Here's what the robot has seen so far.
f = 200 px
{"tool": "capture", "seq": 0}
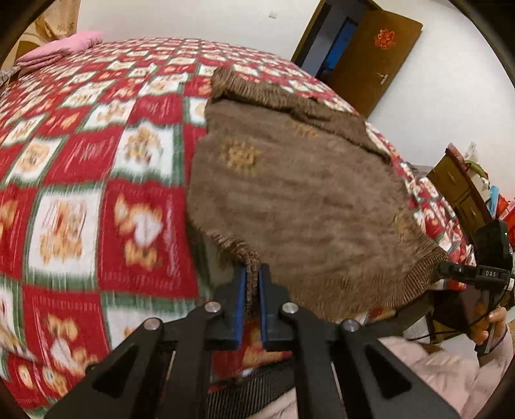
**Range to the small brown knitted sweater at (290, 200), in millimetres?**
200 millimeters

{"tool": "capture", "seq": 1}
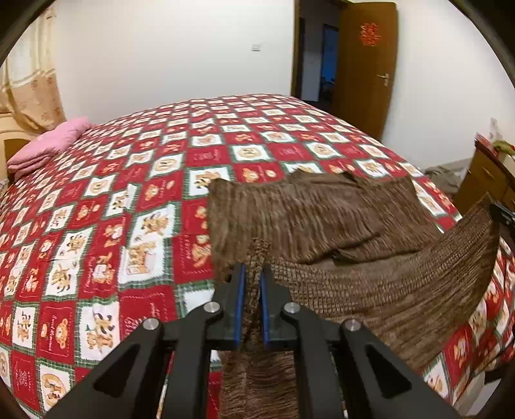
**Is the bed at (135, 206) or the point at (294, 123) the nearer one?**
The bed at (135, 206)

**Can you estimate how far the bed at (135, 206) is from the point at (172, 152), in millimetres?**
195 millimeters

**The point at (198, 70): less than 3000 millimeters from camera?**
Yes

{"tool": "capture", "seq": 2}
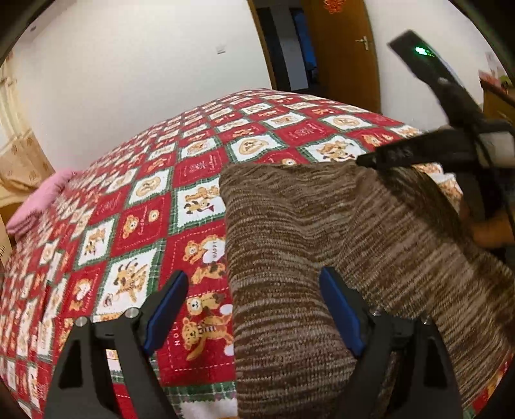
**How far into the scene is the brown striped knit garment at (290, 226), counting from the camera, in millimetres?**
144 millimeters

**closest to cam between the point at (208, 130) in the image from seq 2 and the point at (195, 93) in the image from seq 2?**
The point at (208, 130) in the image from seq 2

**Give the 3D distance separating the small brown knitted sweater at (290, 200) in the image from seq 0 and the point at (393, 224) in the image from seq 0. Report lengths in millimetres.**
203 millimeters

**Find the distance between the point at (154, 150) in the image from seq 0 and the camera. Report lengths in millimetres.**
178 millimeters

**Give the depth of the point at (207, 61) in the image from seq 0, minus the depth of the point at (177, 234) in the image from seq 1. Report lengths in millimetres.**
166 millimeters

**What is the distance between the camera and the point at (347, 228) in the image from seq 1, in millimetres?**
249 millimeters

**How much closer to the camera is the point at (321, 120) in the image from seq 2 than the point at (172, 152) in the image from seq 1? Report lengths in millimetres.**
104 millimeters

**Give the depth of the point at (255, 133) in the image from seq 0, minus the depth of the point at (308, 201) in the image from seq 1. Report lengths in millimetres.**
-43 millimeters

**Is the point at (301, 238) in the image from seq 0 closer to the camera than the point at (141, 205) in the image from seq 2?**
Yes

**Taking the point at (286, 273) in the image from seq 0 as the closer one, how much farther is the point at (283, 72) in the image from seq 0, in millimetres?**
466 millimeters

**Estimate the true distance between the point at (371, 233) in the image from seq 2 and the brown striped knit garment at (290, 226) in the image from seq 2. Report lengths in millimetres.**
63 millimeters

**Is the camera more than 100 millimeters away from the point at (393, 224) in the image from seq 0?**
Yes

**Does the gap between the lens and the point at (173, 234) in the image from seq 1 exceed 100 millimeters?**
Yes

